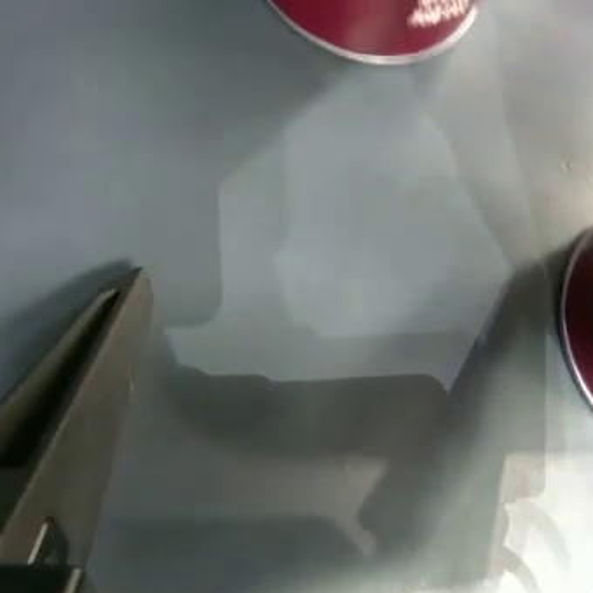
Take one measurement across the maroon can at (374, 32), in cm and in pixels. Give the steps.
True span ≈ 4.5 cm
Edge pixels: (299, 32), (464, 32)
Span in the image = 464 − 299 = 165 px
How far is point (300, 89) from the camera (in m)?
0.144
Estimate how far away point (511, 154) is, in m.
0.153
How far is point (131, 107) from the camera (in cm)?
13.5
